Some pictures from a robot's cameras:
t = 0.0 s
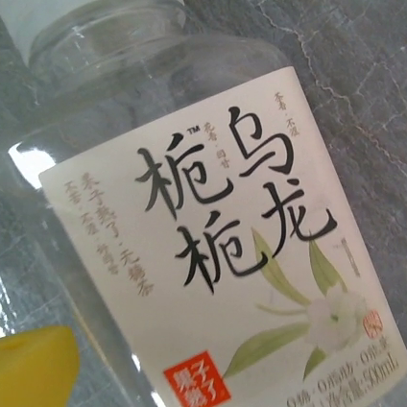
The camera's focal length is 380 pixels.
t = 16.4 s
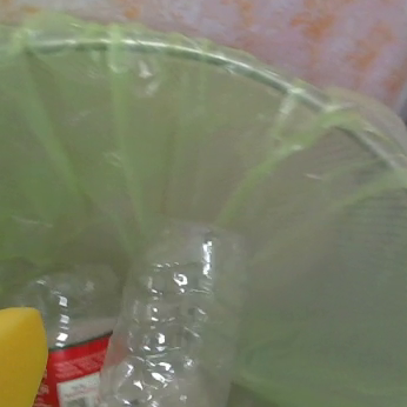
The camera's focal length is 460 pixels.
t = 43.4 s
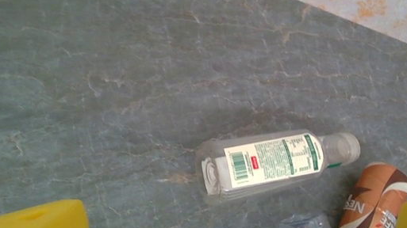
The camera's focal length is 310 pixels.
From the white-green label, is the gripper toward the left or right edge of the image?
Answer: left
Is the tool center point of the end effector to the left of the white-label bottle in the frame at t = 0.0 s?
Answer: Nope.
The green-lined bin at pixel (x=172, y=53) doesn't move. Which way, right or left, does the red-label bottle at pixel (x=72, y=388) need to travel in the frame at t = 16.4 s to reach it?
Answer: right
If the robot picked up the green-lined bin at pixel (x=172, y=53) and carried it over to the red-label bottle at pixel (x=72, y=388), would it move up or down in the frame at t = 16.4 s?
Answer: down
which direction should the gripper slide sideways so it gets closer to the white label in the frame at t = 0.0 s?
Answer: left
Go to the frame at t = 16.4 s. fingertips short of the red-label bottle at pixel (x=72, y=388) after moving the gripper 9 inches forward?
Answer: Nope.
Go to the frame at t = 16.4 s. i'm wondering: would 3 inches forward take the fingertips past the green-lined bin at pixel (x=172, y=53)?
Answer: Nope.
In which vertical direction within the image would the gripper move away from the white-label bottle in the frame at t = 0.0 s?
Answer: down
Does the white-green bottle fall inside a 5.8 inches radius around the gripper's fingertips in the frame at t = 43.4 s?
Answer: Nope.
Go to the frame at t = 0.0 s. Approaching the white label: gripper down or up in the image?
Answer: up
